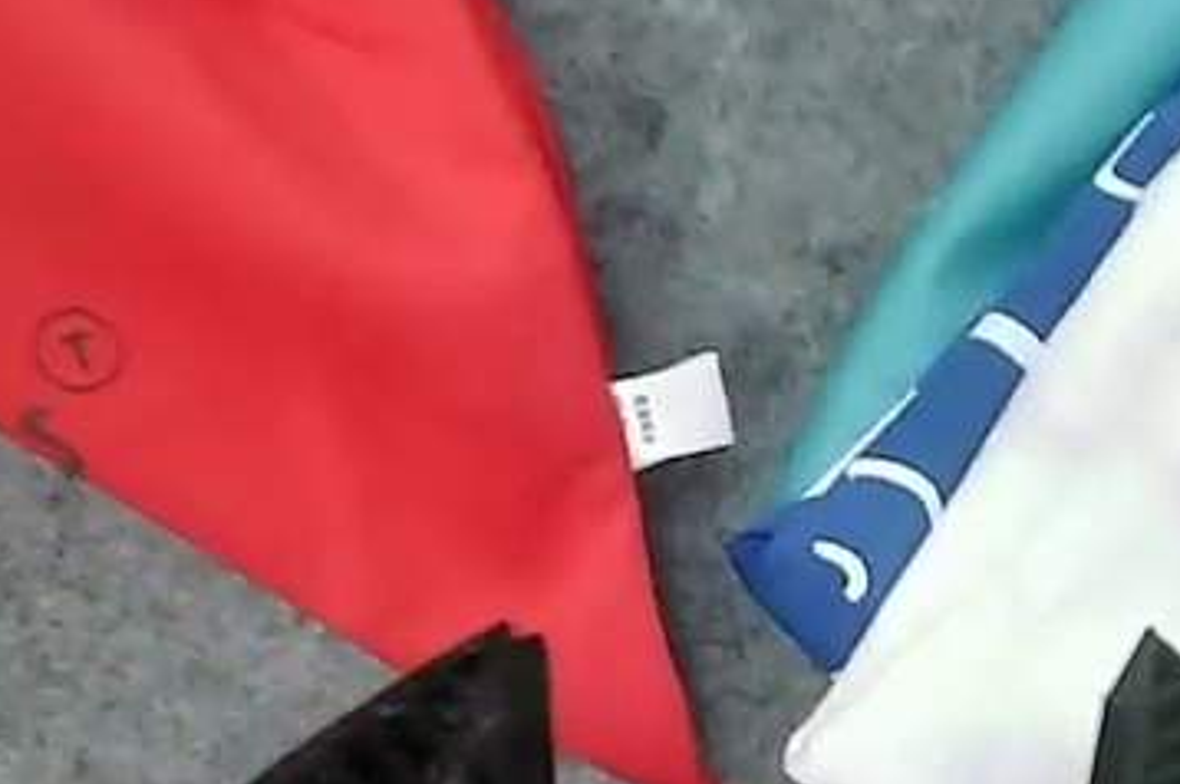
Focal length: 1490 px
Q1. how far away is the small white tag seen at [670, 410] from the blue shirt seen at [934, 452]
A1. roughly 4.1 cm

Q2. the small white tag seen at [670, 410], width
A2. roughly 1.6 cm

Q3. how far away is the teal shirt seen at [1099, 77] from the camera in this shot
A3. roughly 20.4 cm

